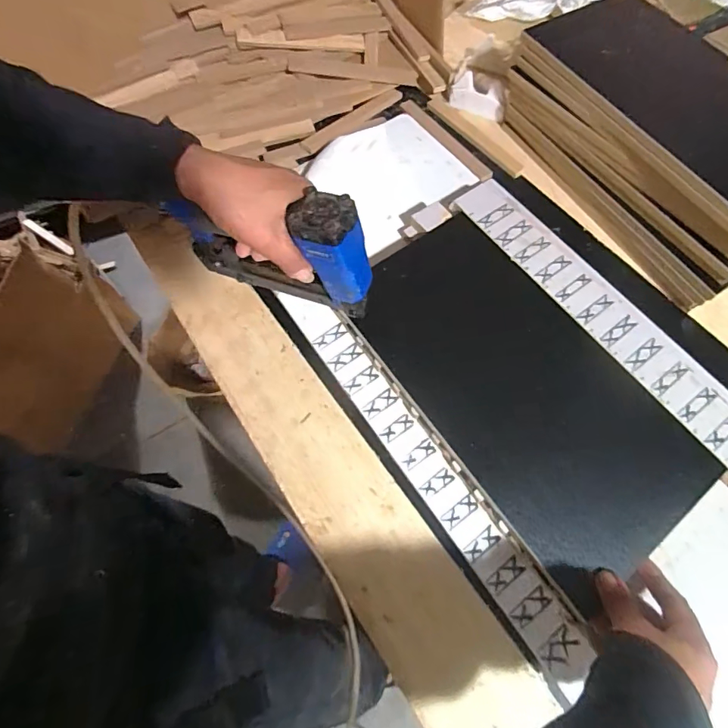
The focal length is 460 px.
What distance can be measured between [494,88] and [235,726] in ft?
2.587

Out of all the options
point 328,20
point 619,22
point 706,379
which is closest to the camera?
point 706,379

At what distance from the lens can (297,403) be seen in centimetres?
49.8

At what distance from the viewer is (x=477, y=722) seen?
0.389 meters

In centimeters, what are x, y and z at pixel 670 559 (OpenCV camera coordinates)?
(26.0, 16.4, 37.6)

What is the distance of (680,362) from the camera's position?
1.361 ft

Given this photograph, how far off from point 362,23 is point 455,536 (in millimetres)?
710

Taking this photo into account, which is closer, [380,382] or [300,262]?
[300,262]

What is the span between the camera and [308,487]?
467mm

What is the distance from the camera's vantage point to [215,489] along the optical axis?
4.034 ft

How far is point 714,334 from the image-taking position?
1.554 feet

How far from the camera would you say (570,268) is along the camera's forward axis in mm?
462

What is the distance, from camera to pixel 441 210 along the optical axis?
0.505 meters

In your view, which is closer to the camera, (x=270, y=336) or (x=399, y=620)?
(x=399, y=620)

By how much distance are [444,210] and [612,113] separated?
0.213m

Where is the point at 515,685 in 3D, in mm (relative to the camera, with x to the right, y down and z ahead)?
(128, 262, 395)

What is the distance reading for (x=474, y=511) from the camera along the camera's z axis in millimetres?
423

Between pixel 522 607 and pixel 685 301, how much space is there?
14.41 inches

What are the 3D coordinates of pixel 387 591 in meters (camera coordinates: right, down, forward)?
(0.025, 0.200, 0.433)

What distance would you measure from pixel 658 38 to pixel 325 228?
49.4cm

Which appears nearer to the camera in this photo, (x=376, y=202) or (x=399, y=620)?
(x=399, y=620)

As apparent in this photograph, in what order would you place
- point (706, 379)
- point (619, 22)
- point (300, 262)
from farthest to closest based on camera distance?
point (619, 22) > point (706, 379) > point (300, 262)

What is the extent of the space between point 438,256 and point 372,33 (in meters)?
0.423
